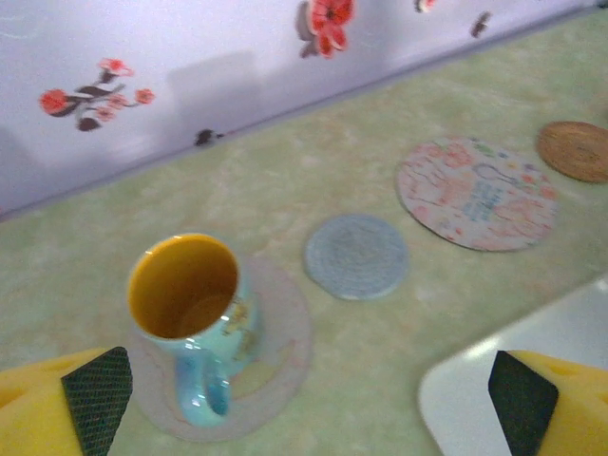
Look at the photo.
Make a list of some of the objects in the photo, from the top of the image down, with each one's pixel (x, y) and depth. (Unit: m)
white tray: [92, 92]; 0.418 m
brown cork coaster: [576, 150]; 0.469 m
round pink placemat: [476, 194]; 0.440 m
blue round coaster: [351, 256]; 0.395 m
light blue mug: [190, 295]; 0.343 m
round pink placemat: [261, 390]; 0.327 m
white tray: [456, 406]; 0.312 m

